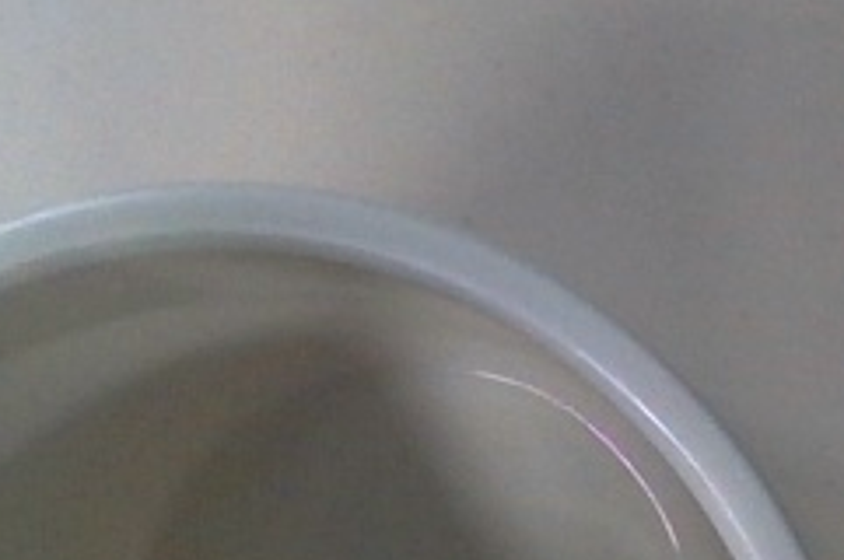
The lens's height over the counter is 190 millimeters.
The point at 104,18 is 0 millimeters above the counter.
